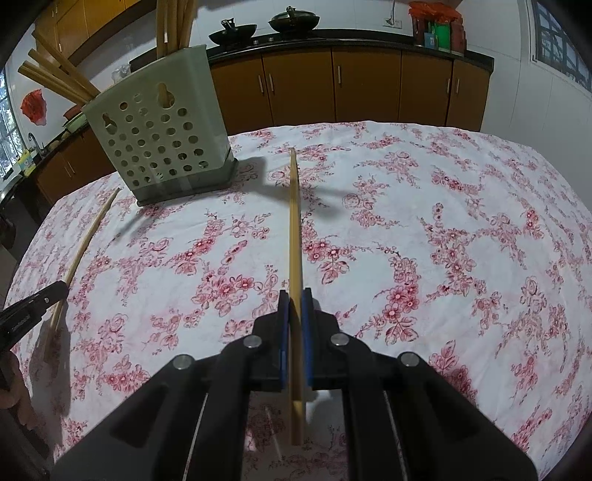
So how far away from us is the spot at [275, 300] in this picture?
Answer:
approx. 13.5 cm
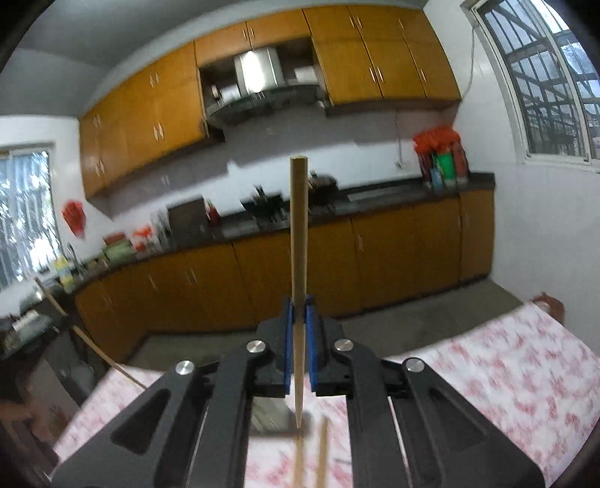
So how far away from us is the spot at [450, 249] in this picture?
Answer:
approx. 137.0 cm
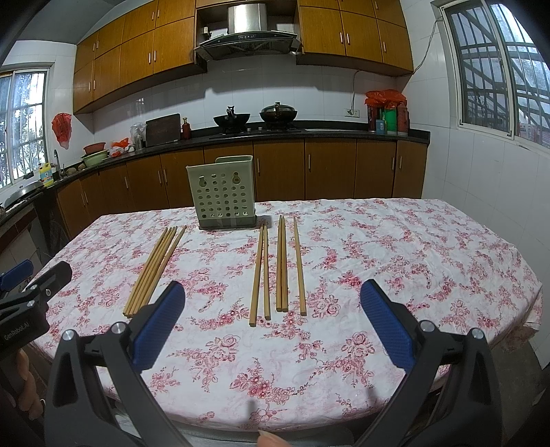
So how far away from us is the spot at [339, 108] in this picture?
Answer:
approx. 183.9 cm
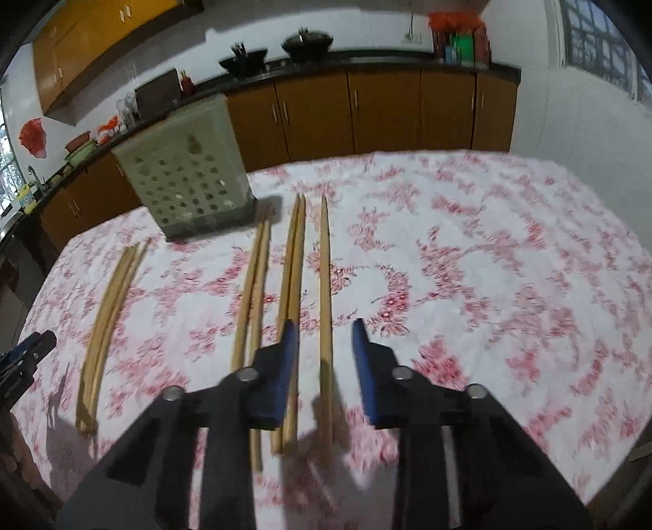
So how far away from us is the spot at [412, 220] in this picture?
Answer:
approx. 24.9 cm
